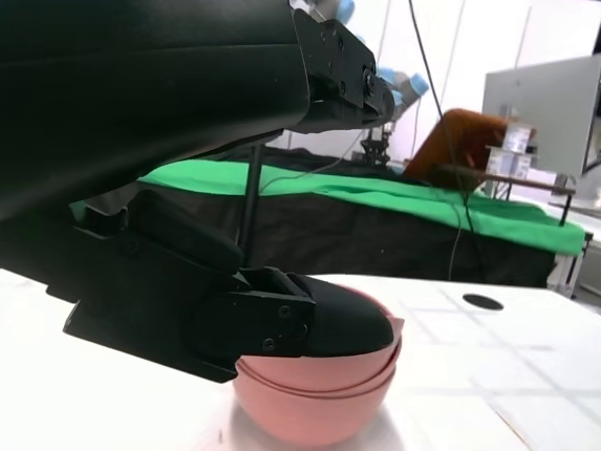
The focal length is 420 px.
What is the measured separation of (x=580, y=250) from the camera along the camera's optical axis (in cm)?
92.8

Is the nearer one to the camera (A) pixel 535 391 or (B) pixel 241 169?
(A) pixel 535 391

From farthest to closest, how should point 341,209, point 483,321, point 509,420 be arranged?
point 341,209, point 483,321, point 509,420

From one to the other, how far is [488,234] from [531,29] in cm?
170.7

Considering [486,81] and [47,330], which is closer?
[47,330]

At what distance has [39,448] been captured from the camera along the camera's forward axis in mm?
250

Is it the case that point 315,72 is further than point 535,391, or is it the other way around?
point 535,391

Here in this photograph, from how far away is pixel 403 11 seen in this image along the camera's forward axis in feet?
6.48

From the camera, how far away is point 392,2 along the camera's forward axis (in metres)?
1.96

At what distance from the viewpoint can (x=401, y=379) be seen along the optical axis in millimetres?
377

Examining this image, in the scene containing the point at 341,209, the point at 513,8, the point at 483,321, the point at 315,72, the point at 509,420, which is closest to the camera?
the point at 315,72

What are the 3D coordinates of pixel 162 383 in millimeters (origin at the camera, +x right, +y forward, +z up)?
(-107, 326, -123)

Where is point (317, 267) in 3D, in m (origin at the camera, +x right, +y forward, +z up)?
(0.037, 0.894, -0.091)

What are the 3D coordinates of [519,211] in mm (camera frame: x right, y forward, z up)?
(532, 984, 34)

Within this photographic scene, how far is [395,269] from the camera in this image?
898 mm

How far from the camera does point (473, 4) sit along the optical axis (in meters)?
1.99

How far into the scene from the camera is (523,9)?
201.6cm

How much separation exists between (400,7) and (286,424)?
2.14 meters

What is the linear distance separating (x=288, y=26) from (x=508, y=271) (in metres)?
0.98

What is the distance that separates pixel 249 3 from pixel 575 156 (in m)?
1.48

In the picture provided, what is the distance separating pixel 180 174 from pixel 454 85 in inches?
67.73

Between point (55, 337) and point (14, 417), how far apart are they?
107mm

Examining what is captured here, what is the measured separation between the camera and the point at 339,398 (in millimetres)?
241
